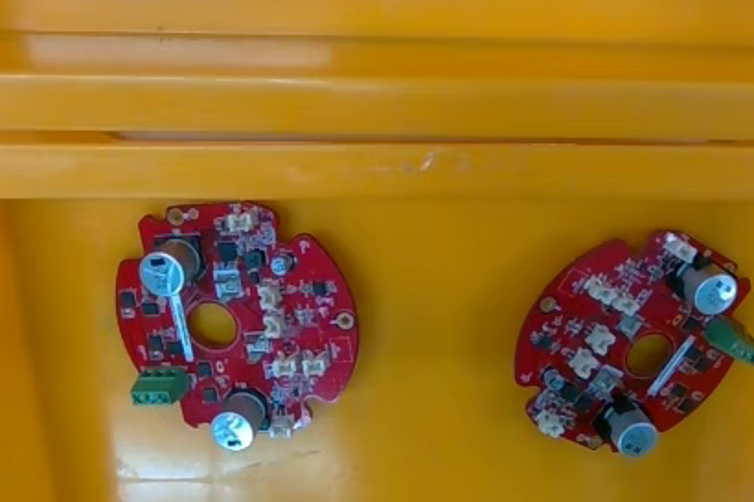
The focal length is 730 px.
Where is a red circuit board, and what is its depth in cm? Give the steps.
Pixel: (626, 295)
Edge pixels: (514, 366), (707, 318)
Apparent size = sqrt((707 - 514)**2 + (366 - 318)**2) = 199 px
True size ~ 7.6 cm
Distance from the camera = focal length * true size / apparent size = 730 * 7.6 / 199 = 27.9 cm
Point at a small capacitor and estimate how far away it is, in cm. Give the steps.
Pixel: (626, 425)
Edge pixels: (607, 408), (650, 451)
Apparent size = sqrt((650 - 607)**2 + (451 - 408)**2) = 61 px
True size ~ 2.2 cm
Distance from the camera = focal length * true size / apparent size = 730 * 2.2 / 61 = 26.3 cm
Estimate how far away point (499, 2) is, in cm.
23.8
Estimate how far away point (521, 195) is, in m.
0.194
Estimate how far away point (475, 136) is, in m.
0.189
